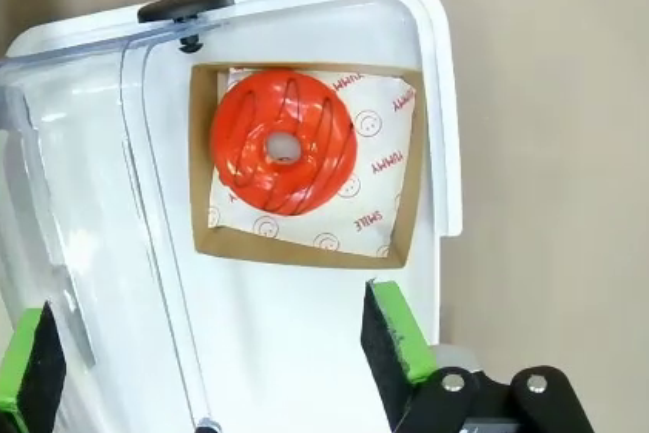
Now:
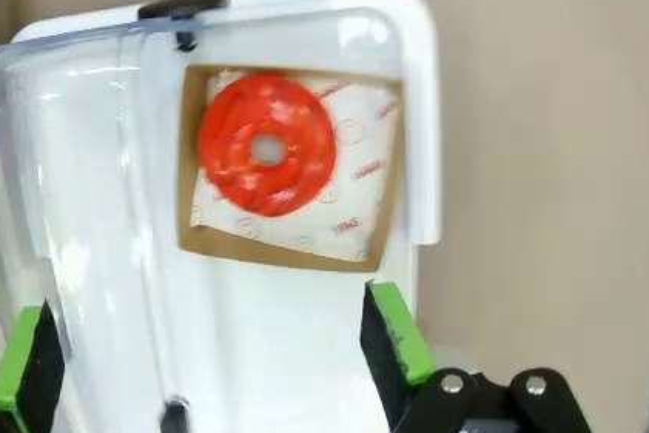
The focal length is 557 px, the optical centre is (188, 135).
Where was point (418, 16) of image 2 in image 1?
[430, 3]
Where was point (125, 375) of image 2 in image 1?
[149, 380]
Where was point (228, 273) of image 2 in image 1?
[249, 275]
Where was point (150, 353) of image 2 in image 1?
[172, 357]
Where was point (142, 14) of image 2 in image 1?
[143, 16]
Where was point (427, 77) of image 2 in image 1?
[444, 65]
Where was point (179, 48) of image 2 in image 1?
[184, 49]
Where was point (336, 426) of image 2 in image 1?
[365, 420]
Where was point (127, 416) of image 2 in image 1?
[152, 421]
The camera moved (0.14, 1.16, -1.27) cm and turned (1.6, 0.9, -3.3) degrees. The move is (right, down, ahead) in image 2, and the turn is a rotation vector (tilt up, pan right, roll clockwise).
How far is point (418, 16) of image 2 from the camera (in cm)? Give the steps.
Same point in image 1: (430, 3)
Lens distortion: too large to triangulate
Estimated depth ≈ 32.2 cm
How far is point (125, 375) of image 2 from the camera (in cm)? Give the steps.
Same point in image 1: (149, 380)
Lens distortion: too large to triangulate
Estimated depth ≈ 45.5 cm
